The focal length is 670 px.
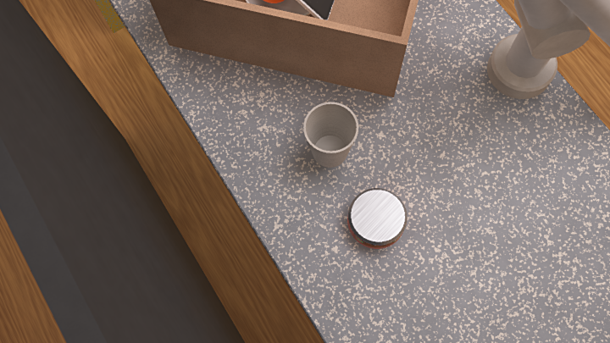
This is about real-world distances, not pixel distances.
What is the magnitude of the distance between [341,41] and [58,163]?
482 mm

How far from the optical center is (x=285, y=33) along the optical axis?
960 millimetres

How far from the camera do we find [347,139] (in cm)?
101.0

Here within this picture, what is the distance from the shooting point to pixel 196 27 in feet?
3.330

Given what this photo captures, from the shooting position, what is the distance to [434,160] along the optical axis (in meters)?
1.029

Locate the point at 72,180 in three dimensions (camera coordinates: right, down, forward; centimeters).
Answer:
(-20.7, 0.8, 58.9)

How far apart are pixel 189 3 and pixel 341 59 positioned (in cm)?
23.5

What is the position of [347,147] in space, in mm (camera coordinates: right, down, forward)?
(60, -33, 934)

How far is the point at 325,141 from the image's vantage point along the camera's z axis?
3.407ft

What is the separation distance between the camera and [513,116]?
1049 millimetres

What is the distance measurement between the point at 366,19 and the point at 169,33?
1.062ft

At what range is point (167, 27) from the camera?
1041mm

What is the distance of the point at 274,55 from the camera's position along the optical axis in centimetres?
103.5

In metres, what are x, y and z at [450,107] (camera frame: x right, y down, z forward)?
(0.228, -0.100, 1.056)

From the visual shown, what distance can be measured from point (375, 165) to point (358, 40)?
8.06 inches

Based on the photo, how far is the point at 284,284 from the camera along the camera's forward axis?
5.389 ft
